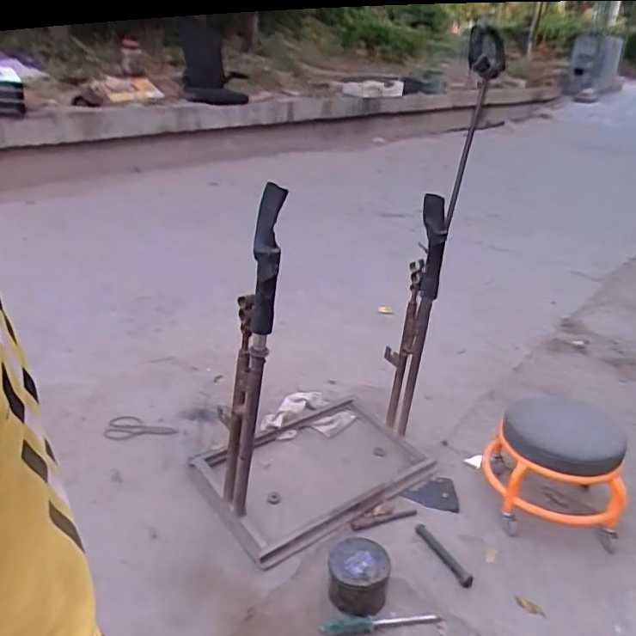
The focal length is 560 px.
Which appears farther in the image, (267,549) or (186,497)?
(186,497)

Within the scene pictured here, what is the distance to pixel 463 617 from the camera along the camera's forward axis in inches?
43.29

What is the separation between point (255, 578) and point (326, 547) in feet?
0.547

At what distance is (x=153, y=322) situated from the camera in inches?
78.12

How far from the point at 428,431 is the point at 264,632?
747mm

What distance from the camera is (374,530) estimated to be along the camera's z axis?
127.1 centimetres

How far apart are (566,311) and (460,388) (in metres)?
0.905

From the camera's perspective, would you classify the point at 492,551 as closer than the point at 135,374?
Yes

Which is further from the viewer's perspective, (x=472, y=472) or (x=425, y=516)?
(x=472, y=472)

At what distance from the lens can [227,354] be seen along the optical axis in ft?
5.799

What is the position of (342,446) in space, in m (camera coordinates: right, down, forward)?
(0.066, 0.345, 1.501)

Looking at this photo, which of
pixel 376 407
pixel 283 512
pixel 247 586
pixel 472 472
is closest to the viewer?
pixel 247 586

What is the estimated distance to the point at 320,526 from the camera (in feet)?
4.073

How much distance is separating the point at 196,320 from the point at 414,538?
1057 millimetres

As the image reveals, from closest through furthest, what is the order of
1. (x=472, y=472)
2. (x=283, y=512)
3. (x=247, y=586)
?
(x=247, y=586) → (x=283, y=512) → (x=472, y=472)

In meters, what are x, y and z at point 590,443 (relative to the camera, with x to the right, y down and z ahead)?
(0.593, 0.275, 1.218)

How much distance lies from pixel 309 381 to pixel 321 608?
751 mm

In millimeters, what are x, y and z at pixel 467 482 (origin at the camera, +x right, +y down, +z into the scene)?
(376, 415, 1409)

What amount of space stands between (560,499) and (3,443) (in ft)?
4.641

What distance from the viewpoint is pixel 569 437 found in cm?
122.8

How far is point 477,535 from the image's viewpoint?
4.190 ft

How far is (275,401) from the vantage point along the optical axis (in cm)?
167.0

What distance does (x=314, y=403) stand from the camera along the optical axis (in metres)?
1.604
